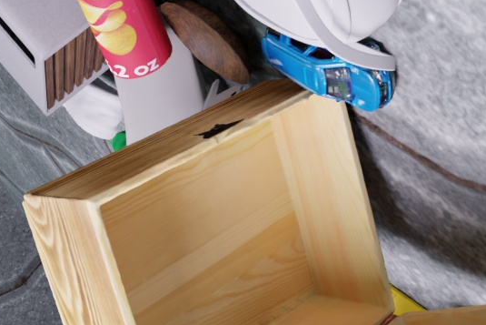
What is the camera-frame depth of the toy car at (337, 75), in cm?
66.1
